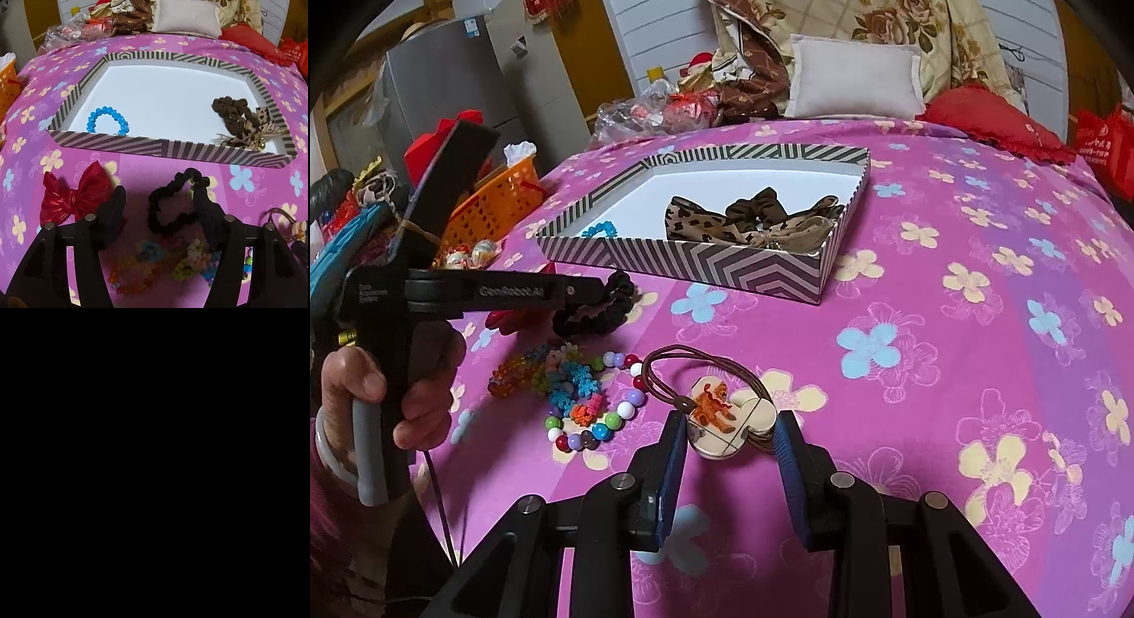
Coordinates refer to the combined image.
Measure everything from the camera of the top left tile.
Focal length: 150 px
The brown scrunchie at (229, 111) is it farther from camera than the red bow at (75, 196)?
Yes
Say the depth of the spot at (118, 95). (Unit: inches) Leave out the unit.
9
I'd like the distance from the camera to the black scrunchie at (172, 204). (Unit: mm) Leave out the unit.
140
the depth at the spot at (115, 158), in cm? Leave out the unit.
17
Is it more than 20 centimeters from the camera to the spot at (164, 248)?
No
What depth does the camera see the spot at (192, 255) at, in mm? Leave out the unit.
99
